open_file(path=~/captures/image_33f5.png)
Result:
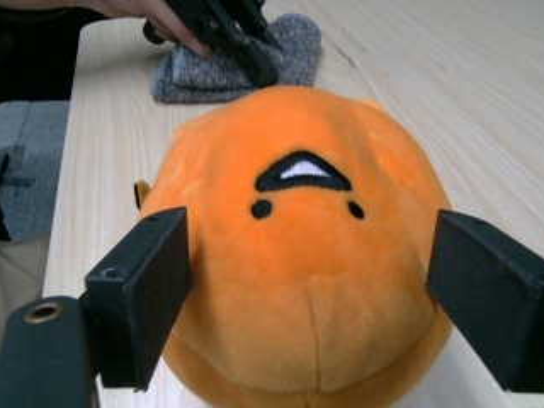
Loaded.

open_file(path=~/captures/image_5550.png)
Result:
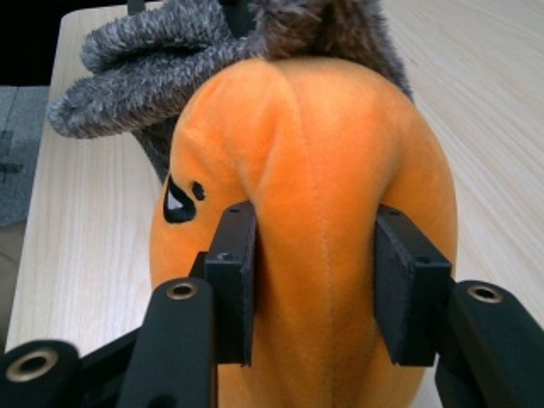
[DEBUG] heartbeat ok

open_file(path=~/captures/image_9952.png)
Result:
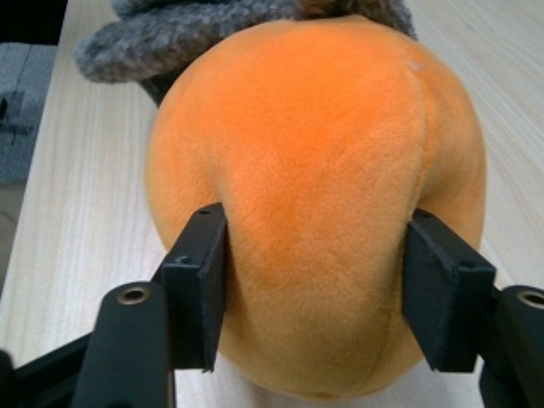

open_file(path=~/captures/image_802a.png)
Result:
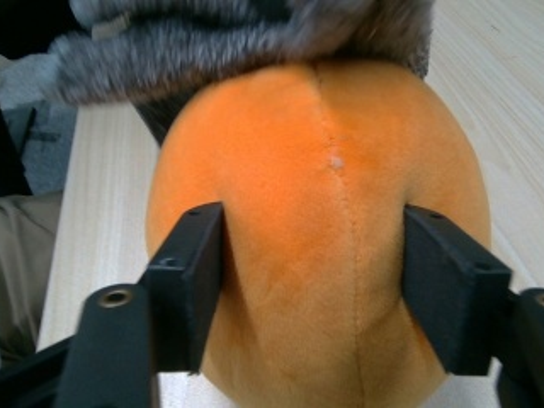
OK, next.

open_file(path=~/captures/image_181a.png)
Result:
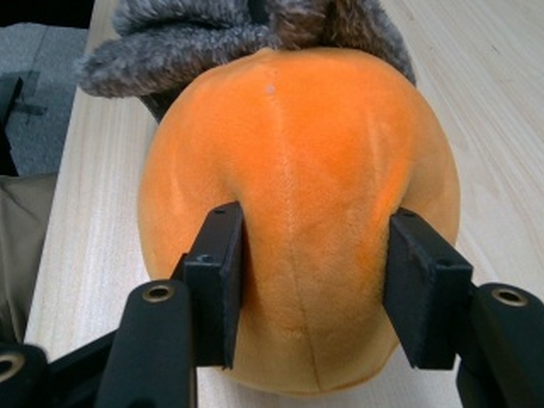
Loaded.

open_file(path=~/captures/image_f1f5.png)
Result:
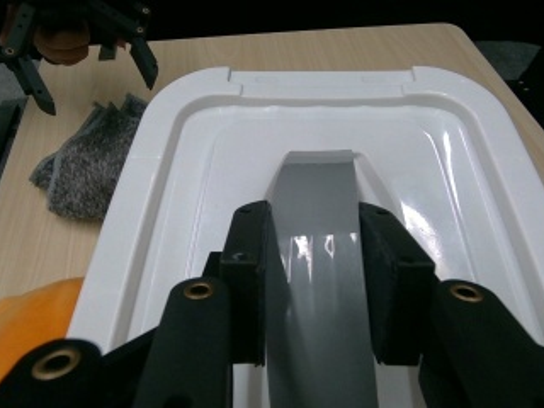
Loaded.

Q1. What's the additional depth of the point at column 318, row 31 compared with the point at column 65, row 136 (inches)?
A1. roughly 5.2 inches

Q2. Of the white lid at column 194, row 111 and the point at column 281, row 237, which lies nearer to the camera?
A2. the point at column 281, row 237

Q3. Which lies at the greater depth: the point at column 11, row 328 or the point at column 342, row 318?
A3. the point at column 11, row 328

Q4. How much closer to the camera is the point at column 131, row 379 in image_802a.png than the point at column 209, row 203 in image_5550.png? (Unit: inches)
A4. 2.0 inches

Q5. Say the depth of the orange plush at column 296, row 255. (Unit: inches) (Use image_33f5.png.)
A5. roughly 3.3 inches

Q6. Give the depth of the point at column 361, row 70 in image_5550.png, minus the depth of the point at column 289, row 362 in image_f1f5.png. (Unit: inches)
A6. 0.9 inches

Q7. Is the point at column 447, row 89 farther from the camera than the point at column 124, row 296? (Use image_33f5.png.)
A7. yes

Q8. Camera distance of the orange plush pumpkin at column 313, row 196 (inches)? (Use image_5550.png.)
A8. roughly 3.2 inches

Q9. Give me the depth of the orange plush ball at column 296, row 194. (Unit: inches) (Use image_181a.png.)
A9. roughly 3.2 inches

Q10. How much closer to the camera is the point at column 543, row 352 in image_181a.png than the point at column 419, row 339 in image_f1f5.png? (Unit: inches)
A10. 0.9 inches

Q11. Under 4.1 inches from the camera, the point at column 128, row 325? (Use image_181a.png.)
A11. yes

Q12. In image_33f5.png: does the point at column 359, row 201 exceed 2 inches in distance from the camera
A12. yes

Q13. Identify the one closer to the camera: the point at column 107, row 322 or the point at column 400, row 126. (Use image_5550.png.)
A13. the point at column 400, row 126

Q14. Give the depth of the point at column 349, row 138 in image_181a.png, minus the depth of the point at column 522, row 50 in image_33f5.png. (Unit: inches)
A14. -11.6 inches

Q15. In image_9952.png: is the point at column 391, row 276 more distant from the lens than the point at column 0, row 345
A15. no

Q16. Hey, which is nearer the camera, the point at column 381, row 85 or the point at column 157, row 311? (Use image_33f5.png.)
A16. the point at column 157, row 311

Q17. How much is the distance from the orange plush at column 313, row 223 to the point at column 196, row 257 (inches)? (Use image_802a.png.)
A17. roughly 1.0 inches

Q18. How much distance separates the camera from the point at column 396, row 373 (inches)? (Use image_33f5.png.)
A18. roughly 3.5 inches

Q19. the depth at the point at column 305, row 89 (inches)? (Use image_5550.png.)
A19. roughly 3.4 inches

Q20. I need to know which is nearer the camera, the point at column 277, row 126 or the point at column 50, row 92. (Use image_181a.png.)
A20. the point at column 277, row 126

